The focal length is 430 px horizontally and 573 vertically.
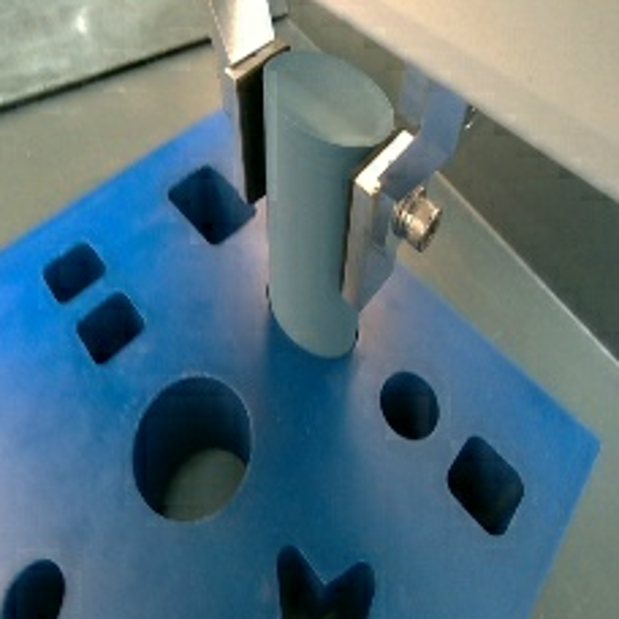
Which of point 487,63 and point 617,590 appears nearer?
point 487,63

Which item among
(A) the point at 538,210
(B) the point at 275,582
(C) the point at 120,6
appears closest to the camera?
(B) the point at 275,582

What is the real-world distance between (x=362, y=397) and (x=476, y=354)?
0.05 metres

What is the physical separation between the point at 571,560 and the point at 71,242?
0.25 metres

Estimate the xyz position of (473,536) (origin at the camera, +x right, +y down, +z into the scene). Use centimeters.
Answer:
(5.5, 5.7, 14.4)

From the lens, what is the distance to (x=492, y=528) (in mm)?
163

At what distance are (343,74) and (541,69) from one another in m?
0.08

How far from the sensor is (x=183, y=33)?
0.37m

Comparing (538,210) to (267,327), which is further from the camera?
(538,210)

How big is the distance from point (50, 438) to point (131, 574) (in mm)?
51

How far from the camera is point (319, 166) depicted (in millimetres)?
122

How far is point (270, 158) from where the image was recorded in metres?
0.14

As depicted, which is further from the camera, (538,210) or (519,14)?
(538,210)

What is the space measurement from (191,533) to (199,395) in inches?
1.80

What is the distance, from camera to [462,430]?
162 millimetres

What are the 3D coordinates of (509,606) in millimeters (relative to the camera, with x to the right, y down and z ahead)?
(62, 70, 134)

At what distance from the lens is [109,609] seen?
0.12 m

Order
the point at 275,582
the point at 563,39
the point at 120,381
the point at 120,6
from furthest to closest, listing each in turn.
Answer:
the point at 120,6
the point at 120,381
the point at 275,582
the point at 563,39

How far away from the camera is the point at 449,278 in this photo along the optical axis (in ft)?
0.87

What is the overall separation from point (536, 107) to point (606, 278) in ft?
0.71

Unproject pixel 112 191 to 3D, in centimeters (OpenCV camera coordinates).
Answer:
(-10.1, -4.6, 21.3)

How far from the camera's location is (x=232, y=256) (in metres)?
0.20

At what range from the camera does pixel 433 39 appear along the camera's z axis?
7.4 centimetres
